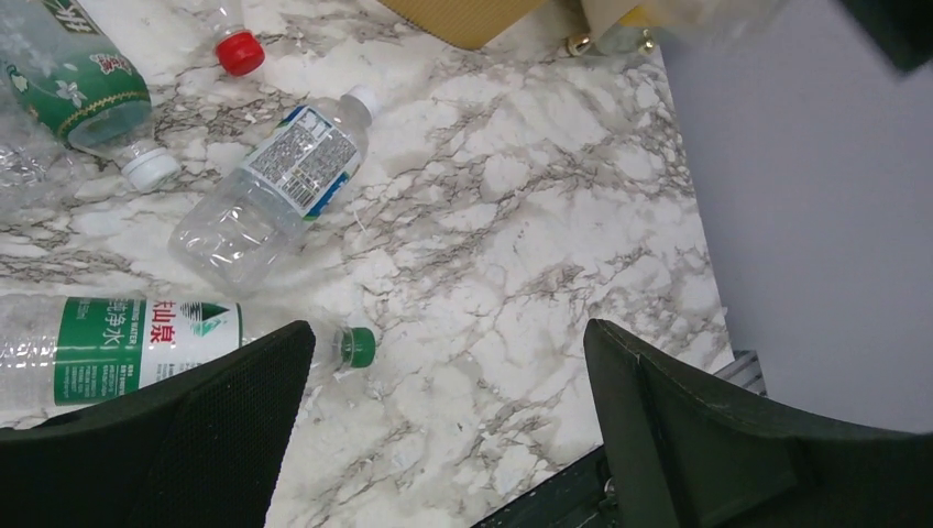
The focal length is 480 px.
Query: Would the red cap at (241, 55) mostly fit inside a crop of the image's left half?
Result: yes
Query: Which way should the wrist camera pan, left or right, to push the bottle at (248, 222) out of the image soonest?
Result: right
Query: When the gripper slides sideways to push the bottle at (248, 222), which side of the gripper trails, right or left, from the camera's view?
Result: right
